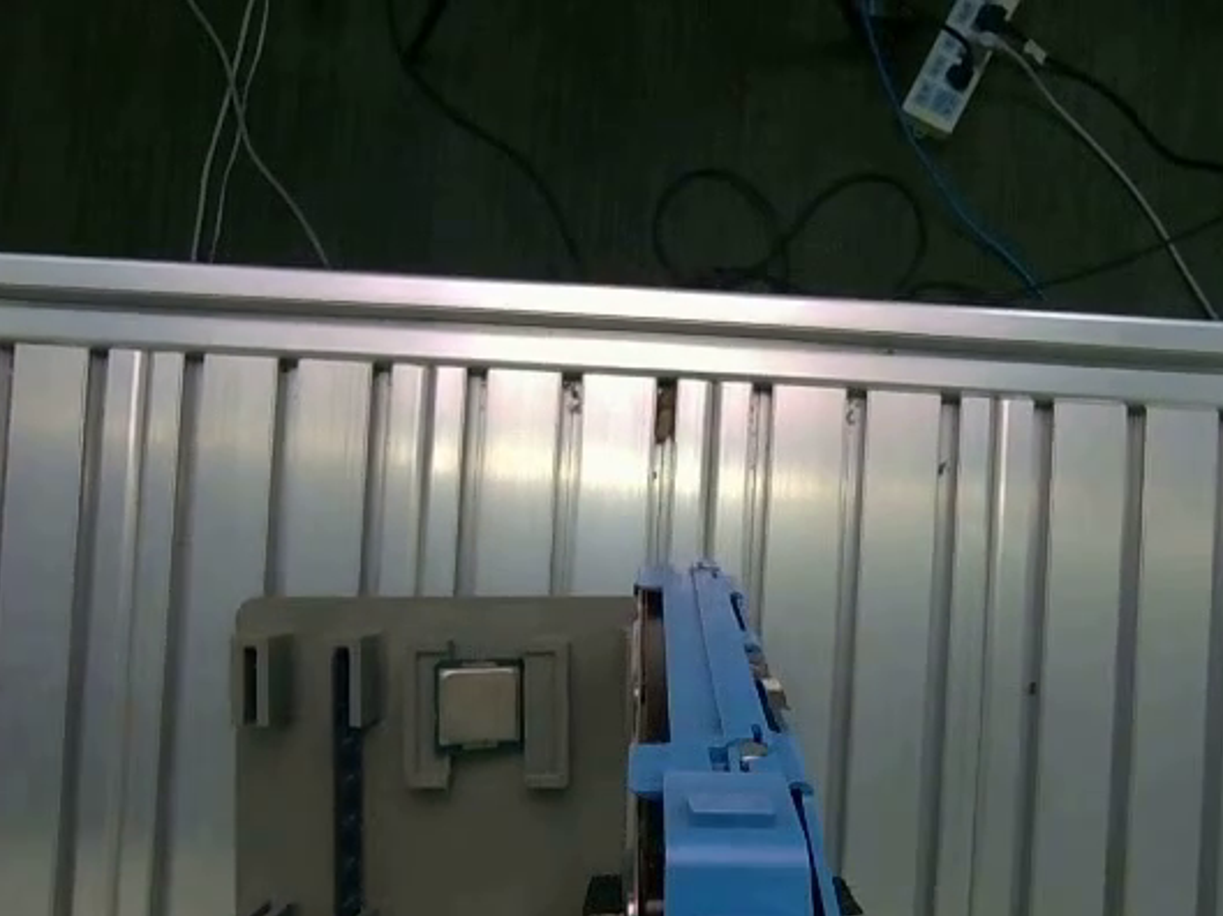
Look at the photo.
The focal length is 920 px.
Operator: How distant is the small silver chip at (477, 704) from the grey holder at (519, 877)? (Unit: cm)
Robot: 7.4
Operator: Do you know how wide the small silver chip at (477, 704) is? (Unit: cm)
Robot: 3.3
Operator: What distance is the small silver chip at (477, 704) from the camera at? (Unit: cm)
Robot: 36.5
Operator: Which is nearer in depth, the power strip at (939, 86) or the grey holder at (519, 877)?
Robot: grey holder
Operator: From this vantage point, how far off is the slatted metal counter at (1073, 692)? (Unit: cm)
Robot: 38.6
